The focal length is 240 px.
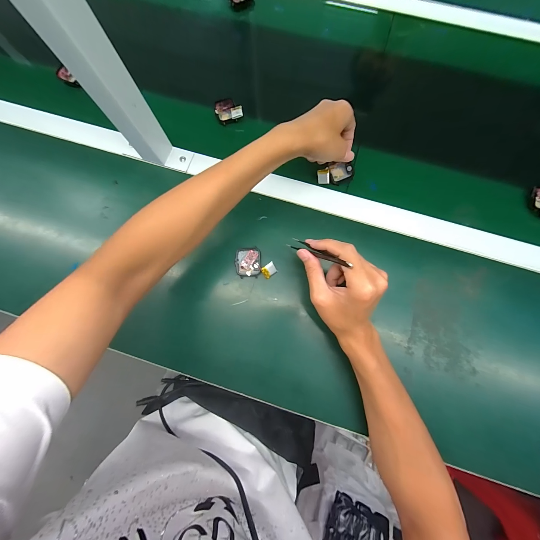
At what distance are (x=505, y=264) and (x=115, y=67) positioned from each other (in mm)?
581

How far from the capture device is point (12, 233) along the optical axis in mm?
378

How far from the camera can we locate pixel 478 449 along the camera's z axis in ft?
1.030

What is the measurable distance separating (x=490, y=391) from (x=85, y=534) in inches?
18.37

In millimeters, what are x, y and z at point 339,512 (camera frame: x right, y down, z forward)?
(168, 587, 569)

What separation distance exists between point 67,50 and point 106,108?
0.211ft

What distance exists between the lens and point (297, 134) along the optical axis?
260 mm

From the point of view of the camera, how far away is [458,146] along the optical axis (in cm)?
109.4

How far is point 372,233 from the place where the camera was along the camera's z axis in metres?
0.363

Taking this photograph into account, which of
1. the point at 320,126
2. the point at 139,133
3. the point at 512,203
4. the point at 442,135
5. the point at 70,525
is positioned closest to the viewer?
the point at 70,525

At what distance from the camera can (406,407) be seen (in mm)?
285

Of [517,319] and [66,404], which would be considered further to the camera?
[517,319]

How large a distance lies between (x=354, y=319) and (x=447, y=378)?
0.630 feet

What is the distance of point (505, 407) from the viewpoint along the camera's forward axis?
330 millimetres

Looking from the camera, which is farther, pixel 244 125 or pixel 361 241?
pixel 244 125

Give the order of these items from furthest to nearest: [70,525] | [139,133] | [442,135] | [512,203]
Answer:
1. [442,135]
2. [512,203]
3. [139,133]
4. [70,525]

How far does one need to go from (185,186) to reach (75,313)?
147 millimetres

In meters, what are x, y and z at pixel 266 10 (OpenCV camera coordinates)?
(-0.006, -0.529, 0.480)

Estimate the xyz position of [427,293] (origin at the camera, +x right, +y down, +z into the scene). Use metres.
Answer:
(0.234, 0.035, 0.349)

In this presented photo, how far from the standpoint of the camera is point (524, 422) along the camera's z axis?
32.4 centimetres

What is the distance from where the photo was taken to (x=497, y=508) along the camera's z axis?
0.652 metres

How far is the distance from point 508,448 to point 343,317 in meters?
0.297
